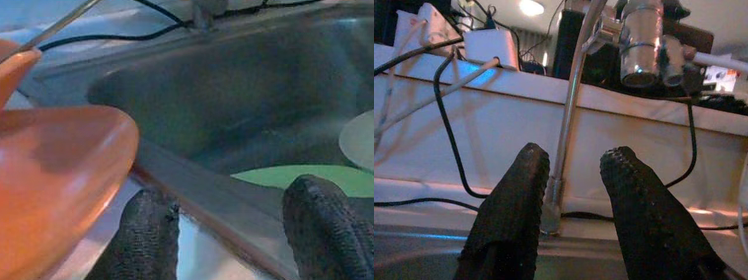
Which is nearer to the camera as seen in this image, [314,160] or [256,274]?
[256,274]

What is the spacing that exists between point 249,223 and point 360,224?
0.08 meters

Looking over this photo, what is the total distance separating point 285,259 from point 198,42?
0.40 meters

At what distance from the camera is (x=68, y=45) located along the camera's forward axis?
1.604 ft

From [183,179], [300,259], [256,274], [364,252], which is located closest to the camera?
[364,252]

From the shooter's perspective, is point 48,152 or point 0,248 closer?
point 0,248

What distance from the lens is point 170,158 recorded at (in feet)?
0.69

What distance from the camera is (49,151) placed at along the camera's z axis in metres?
0.23

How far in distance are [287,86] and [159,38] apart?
20.0cm

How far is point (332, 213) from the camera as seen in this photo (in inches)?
3.05

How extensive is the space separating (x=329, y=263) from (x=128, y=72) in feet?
1.27

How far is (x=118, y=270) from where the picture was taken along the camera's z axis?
2.62 inches

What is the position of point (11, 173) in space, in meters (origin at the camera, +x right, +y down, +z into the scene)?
(-0.093, 0.018, 0.211)

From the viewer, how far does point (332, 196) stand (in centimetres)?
8.4

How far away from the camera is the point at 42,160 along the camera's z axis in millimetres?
218

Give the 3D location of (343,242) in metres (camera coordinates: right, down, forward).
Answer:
(0.028, 0.019, 0.069)

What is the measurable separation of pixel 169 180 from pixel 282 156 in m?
0.40

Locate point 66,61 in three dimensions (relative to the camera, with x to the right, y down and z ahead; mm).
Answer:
(-136, -87, 462)

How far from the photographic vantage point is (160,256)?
0.07 m

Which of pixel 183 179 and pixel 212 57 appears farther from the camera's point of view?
pixel 212 57

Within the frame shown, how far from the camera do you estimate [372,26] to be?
0.57 meters

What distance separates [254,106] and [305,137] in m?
0.10

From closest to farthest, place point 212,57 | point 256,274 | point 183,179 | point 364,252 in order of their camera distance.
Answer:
point 364,252, point 256,274, point 183,179, point 212,57
